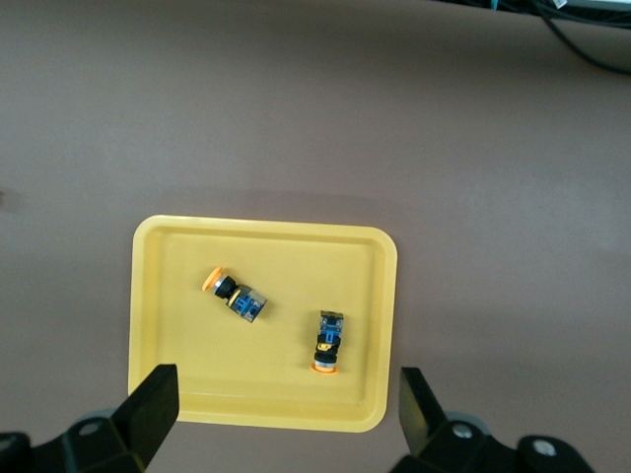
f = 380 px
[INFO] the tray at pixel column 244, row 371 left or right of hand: left
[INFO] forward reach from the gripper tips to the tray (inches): 13.0
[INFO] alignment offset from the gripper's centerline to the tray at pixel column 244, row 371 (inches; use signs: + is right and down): (-3.4, 6.3)
